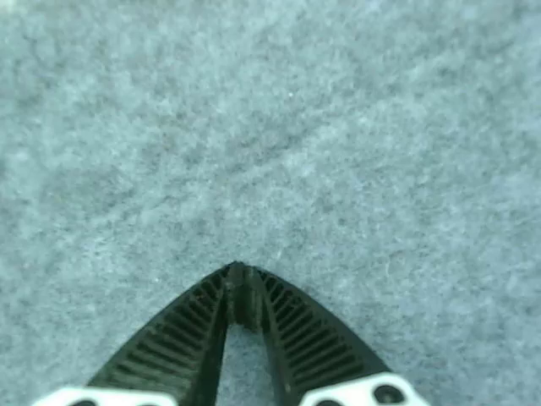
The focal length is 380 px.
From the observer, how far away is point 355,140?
0.362ft

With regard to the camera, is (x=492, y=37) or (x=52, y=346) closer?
(x=492, y=37)

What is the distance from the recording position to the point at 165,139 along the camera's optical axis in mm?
115

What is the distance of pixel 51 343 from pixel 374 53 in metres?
0.136

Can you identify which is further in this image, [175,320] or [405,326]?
[405,326]

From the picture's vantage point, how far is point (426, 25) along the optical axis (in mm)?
106

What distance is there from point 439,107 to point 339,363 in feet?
0.242

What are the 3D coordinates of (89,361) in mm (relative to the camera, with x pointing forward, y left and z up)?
(125, 62, -52)

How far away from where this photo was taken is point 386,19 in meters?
0.106

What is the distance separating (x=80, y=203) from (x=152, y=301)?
3.8 centimetres

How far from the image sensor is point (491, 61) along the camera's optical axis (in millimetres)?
105

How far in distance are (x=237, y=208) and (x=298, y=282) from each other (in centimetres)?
2.9

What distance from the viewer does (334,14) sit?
107 millimetres

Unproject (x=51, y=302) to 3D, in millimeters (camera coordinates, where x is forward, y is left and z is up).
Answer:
(124, 74, -32)

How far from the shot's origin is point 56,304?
4.87 inches

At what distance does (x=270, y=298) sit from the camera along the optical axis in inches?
4.09

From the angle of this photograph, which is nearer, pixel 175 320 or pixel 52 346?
pixel 175 320

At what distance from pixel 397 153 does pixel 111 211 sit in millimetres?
88

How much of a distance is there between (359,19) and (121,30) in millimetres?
69

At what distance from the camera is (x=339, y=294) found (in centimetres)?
11.5

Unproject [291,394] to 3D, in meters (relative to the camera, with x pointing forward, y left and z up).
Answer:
(0.076, -0.002, -0.038)
